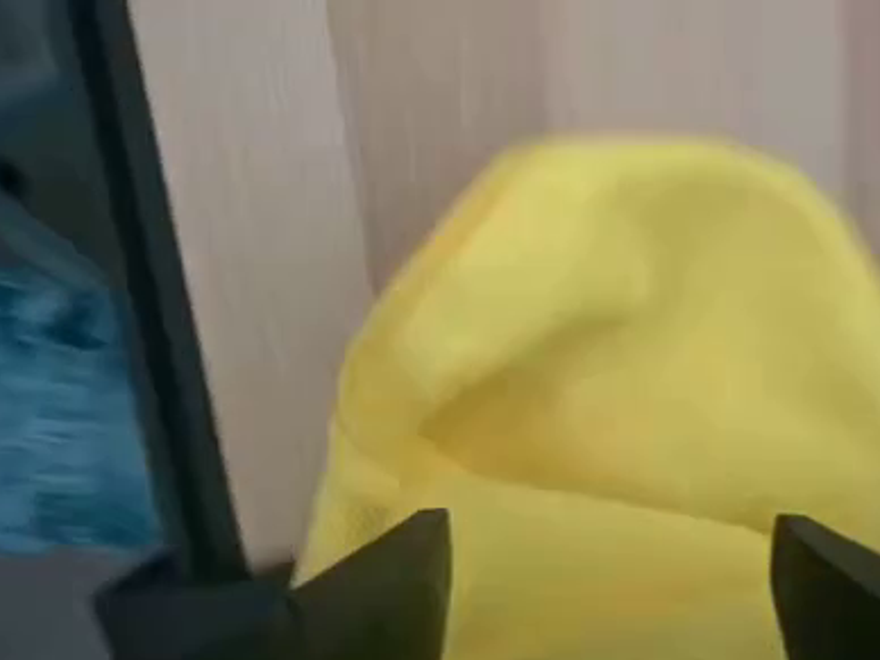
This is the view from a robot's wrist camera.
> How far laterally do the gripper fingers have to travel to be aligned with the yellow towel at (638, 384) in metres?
0.009 metres right
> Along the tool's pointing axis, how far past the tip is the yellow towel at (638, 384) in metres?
0.063 metres
